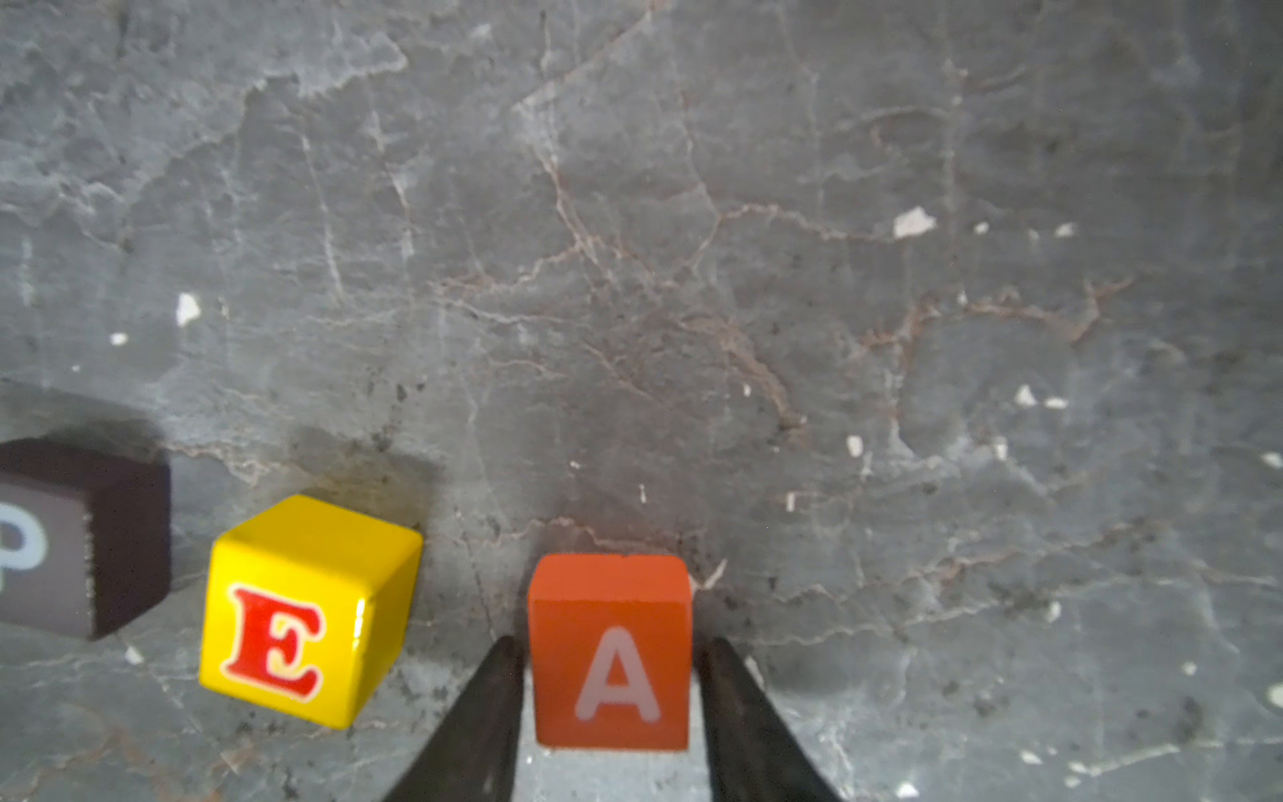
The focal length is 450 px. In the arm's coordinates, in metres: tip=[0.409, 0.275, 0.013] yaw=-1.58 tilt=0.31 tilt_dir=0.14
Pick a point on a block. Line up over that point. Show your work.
Block: pixel (612, 702)
Going straight down, the gripper lands at: (621, 657)
Error right in the picture ≈ -0.001 m
Error up in the picture ≈ 0.002 m
Picture right, in the arm's axes = (cos(yaw), sin(yaw)) = (cos(-1.58), sin(-1.58)) = (-0.009, -1.000)
Picture up, in the arm's axes = (-sin(yaw), cos(yaw)) = (1.000, -0.009)
Move = error right × picture right + error up × picture up = -0.001 × (-0.009, -1.000) + 0.002 × (1.000, -0.009) = (0.002, 0.001) m
New position = tip + move = (0.409, 0.275) + (0.002, 0.001) = (0.411, 0.276) m
Distance to move = √(0.002² + 0.001²) = 0.002 m
Already lined up (within 0.02 m)? 0.002 < 0.02, so yes
